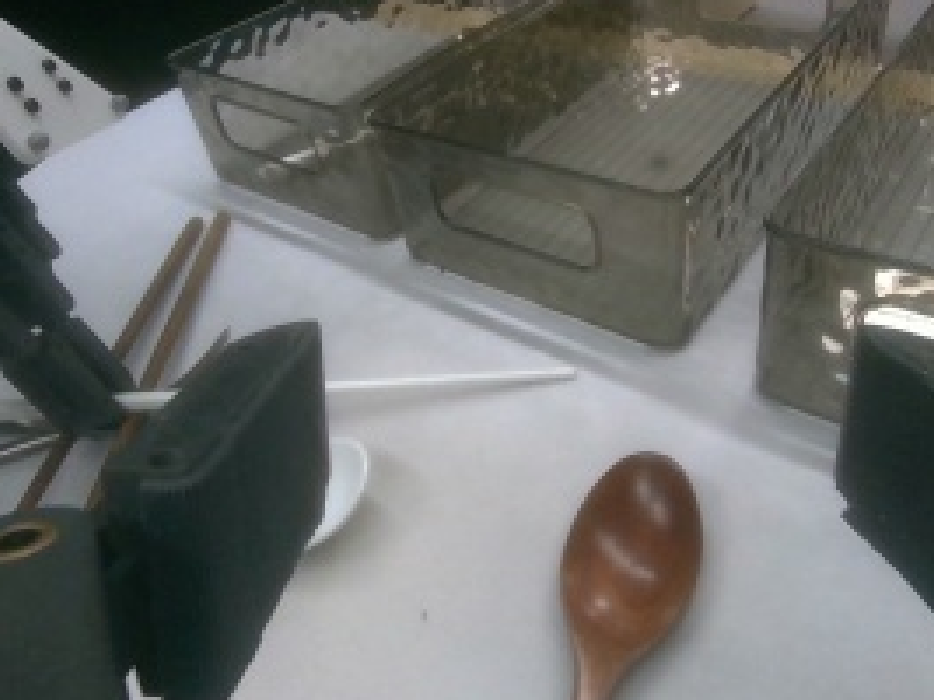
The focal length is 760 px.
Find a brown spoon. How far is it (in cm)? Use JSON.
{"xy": [634, 544], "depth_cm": 22.8}
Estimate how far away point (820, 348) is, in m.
0.254
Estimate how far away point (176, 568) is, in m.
0.065
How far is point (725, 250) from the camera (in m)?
0.313
